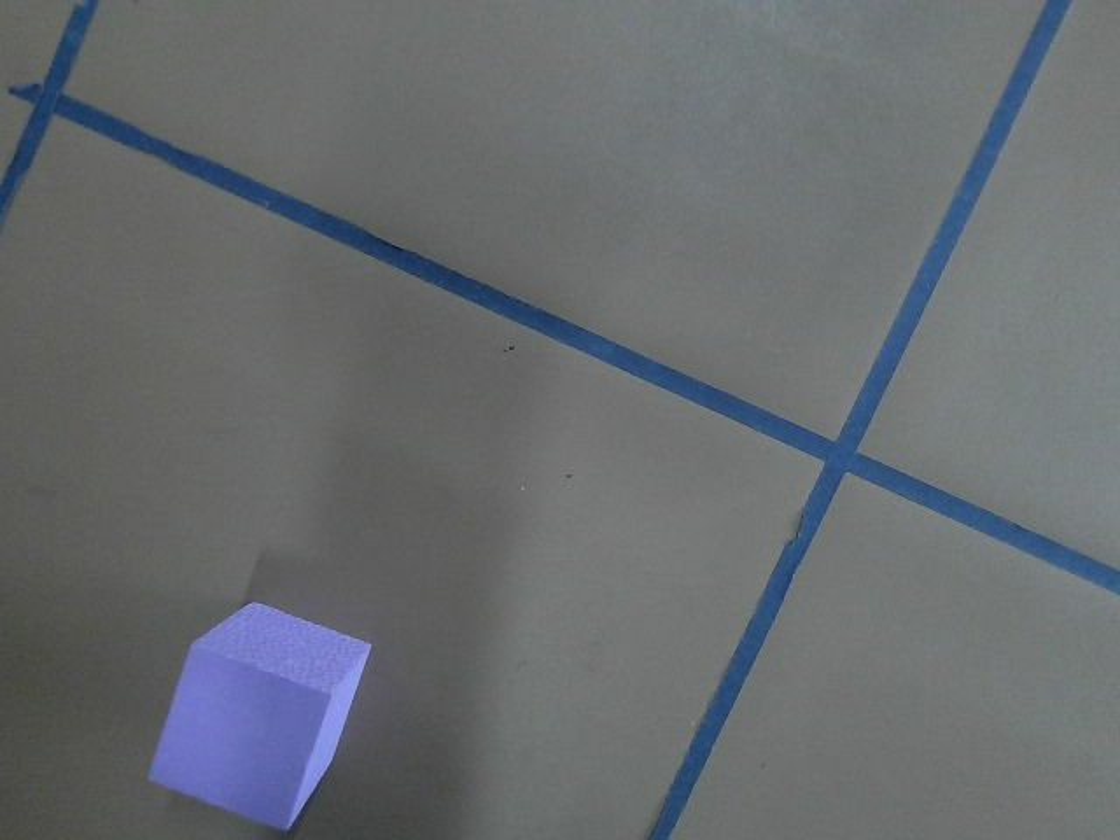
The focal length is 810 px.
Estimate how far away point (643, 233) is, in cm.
36.8
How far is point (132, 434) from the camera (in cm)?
37.6
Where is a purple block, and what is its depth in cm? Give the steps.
Position in the image: (266, 690)
Edge pixels: (224, 807), (292, 616)
Size in pixels = sqrt((292 - 224)^2 + (807 - 616)^2) = 203 px
Physical size: about 8.2 cm
Depth = focal length * physical size / size in pixels = 810 * 8.2 / 203 = 32.7 cm
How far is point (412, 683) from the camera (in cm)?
38.0
